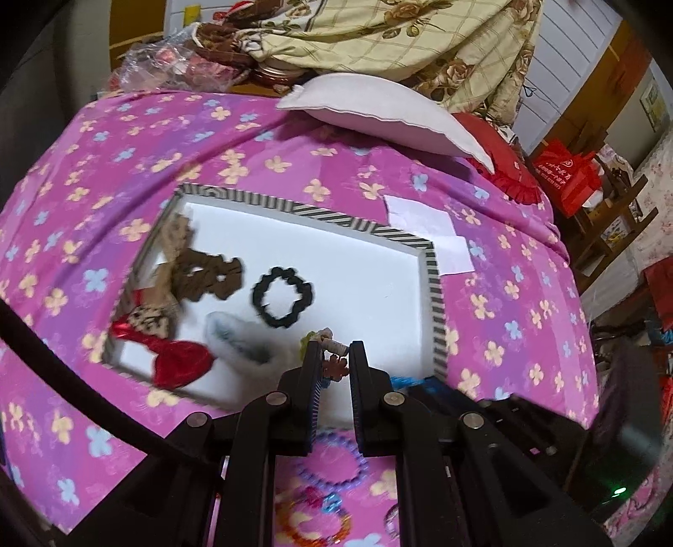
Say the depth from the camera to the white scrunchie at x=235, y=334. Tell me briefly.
The depth at the white scrunchie at x=235, y=334 is 197 millimetres.
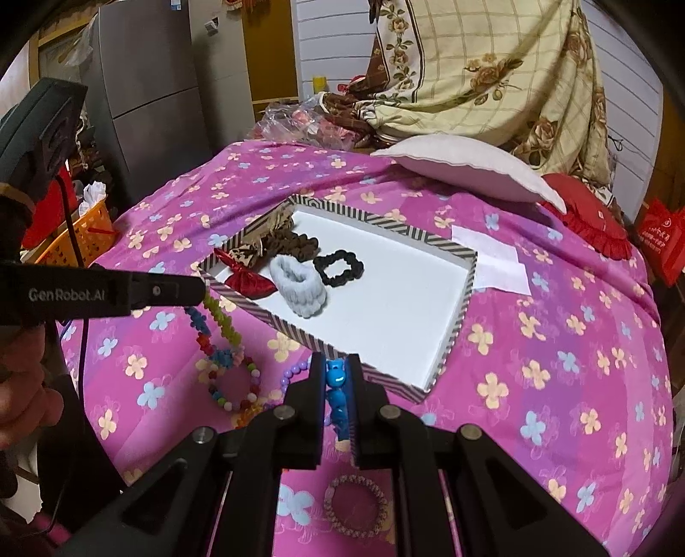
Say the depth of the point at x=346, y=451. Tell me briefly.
The depth at the point at x=346, y=451 is 207 millimetres.
